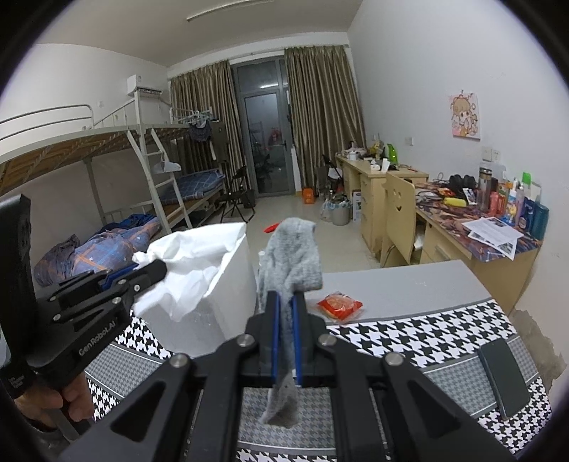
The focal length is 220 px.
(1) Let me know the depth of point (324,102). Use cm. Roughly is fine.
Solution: Maybe 303 centimeters.
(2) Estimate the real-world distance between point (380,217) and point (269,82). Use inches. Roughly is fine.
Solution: The distance is about 123 inches.
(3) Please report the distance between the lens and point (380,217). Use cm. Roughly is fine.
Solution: The depth is 172 centimeters.
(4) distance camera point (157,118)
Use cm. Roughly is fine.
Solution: Around 283 centimeters.
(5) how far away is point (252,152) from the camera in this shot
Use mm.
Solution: About 3696 millimeters from the camera.
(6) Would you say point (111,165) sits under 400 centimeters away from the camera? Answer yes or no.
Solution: Yes.
